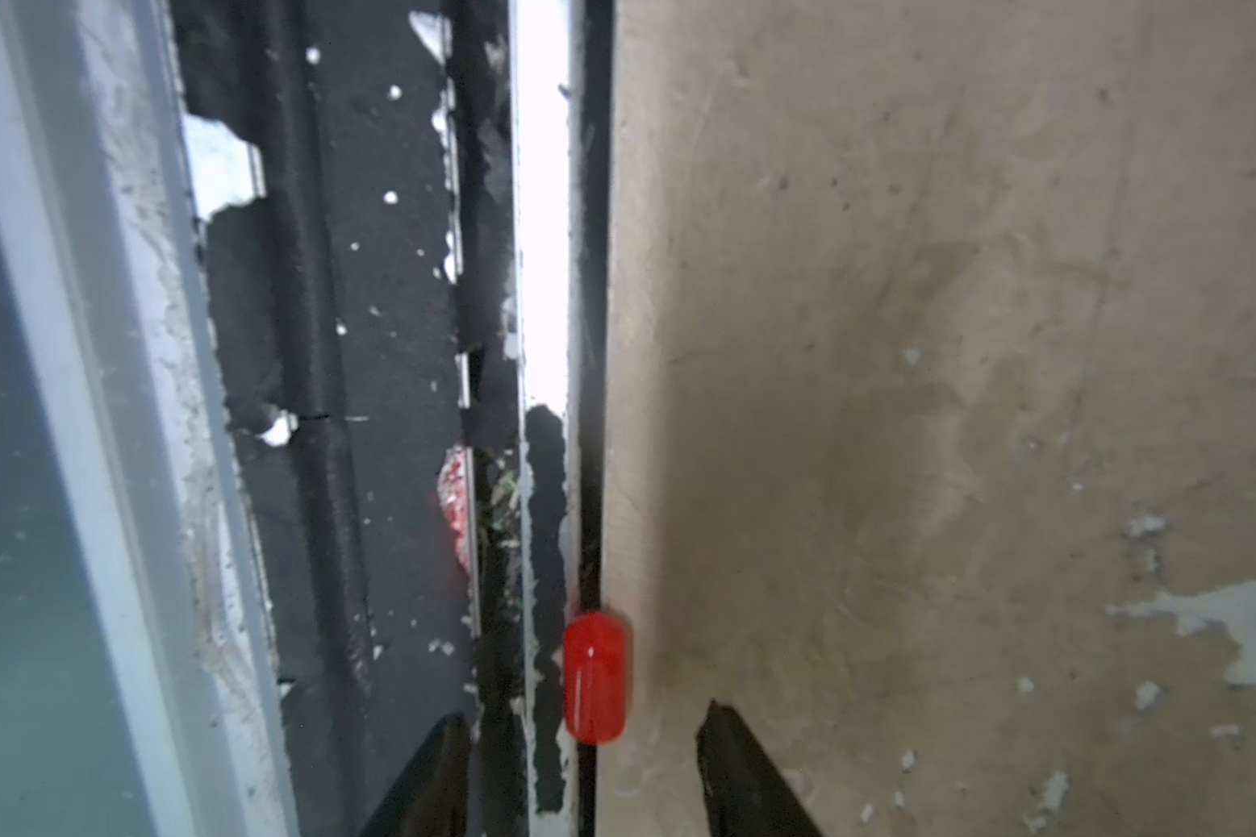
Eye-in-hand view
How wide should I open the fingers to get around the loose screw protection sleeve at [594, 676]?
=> 13 millimetres
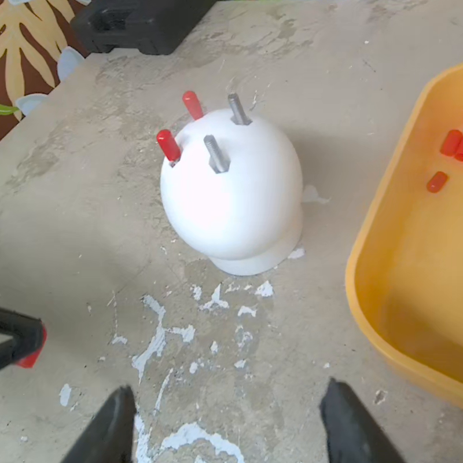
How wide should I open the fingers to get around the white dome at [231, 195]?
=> 108 millimetres
